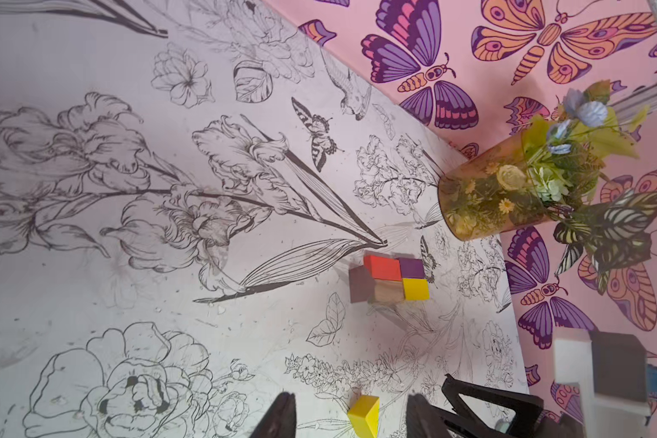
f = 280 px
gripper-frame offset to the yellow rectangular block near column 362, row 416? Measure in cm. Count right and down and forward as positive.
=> 1.0, 19.9, 13.3
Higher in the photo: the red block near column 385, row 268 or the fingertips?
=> the red block near column 385, row 268
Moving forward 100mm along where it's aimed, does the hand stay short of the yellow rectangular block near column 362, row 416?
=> yes
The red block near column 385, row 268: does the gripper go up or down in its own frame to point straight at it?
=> down
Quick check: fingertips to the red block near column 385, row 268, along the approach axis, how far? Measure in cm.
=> 28.1
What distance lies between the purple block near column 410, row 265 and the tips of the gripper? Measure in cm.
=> 35.7
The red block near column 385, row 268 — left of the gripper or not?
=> no
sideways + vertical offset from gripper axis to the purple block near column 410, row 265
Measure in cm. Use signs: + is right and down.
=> 8.8, 13.1
